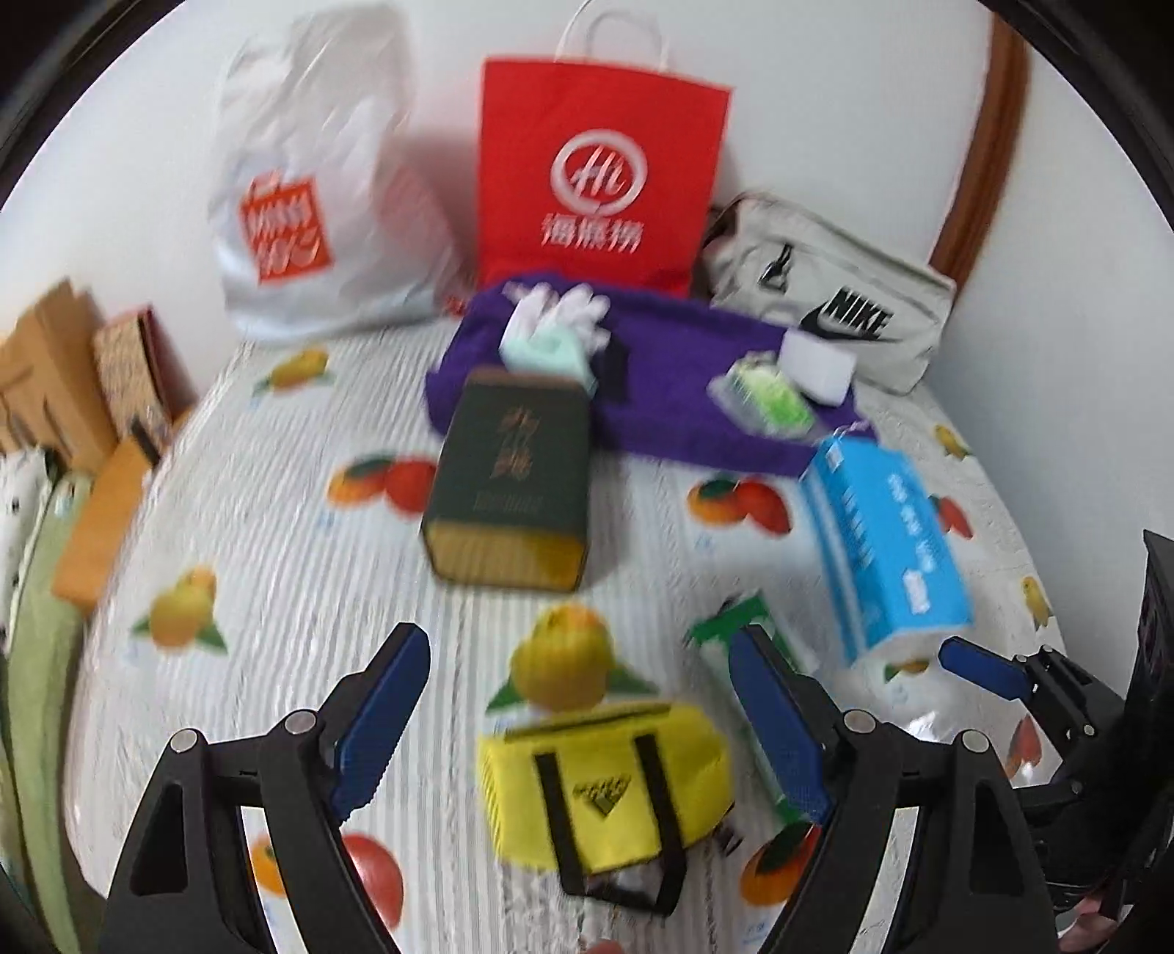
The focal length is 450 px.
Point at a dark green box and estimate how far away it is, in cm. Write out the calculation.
Location: (510, 480)
Opposite edges: (436, 471), (589, 485)
Span in pixels = sqrt((589 - 436)^2 + (485 - 471)^2) = 154 px
Physical span: about 7.7 cm
Distance = focal length * physical span / span in pixels = 450 * 7.7 / 154 = 22.5 cm
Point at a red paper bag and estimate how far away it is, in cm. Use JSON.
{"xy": [599, 158], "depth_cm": 32.3}
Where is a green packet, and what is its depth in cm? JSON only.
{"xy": [722, 627], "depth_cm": 23.5}
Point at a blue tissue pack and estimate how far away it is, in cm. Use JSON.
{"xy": [881, 544], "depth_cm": 23.3}
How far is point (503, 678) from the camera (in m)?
0.22
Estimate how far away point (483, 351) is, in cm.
32.7
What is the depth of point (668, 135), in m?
0.30
